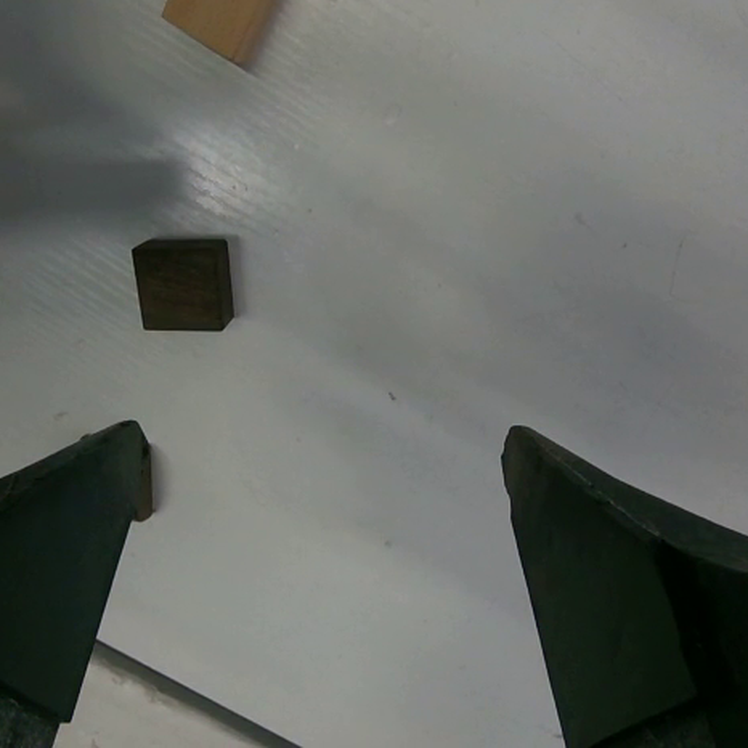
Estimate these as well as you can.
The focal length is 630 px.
(1) Is the direct distance between the light tan block seen at x=227, y=8 and the gripper's fingertips over 32 cm? Write 1 for yes and 0 for no.
Solution: 0
(2) Would advancing the gripper 3 cm along its pointing direction leave the fingertips short of the point level with the dark square block seen at x=183, y=283? Write 1 for yes and 0 for no.
Solution: 1
(3) Should the dark square block seen at x=183, y=283 go left or right if it is to be horizontally centred in this photo?
Solution: right
(4) If someone slid the dark square block seen at x=183, y=283 over to the light tan block seen at x=227, y=8, would it travel up or down in the frame?
Solution: up
